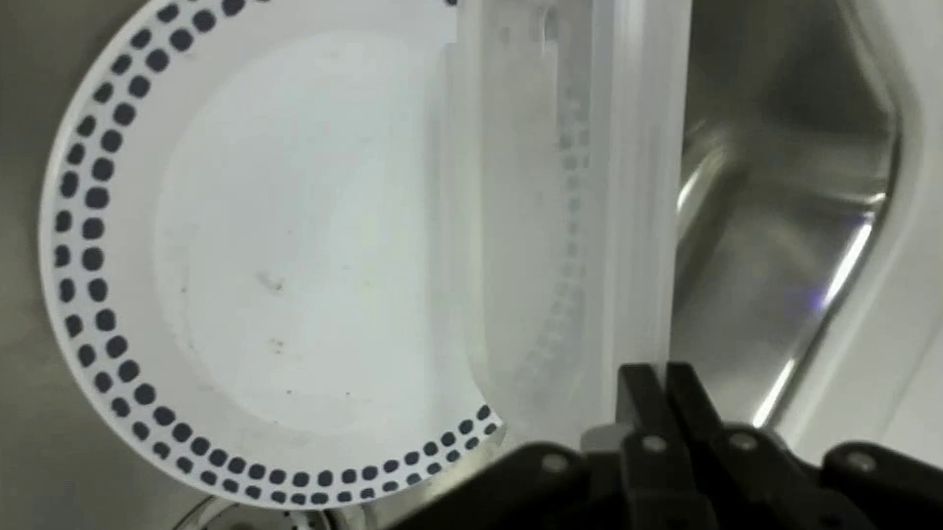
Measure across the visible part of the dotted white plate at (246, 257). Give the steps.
Real size ~ 16.9 cm
Edge pixels: (40, 264), (444, 226)
Size in pixels = sqrt((444 - 40)**2 + (264 - 226)**2) = 406 px
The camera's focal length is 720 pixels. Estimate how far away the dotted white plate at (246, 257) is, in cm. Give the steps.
Distance = focal length * real size / size in pixels = 720 * 16.9 / 406 = 30.0 cm
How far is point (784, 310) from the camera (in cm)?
43.3
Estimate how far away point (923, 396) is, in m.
0.455
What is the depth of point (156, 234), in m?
0.291
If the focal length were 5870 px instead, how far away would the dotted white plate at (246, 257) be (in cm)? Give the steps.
Distance = focal length * real size / size in pixels = 5870 * 16.9 / 406 = 244.3 cm
